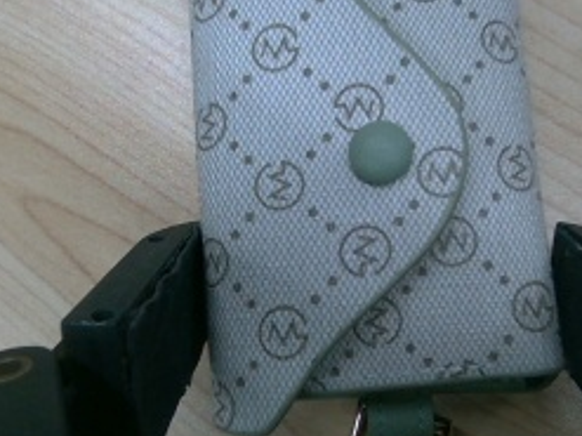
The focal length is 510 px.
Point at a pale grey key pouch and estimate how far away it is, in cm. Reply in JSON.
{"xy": [371, 175], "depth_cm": 7.3}
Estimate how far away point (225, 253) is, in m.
0.08
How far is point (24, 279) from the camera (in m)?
0.11
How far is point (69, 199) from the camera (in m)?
0.11
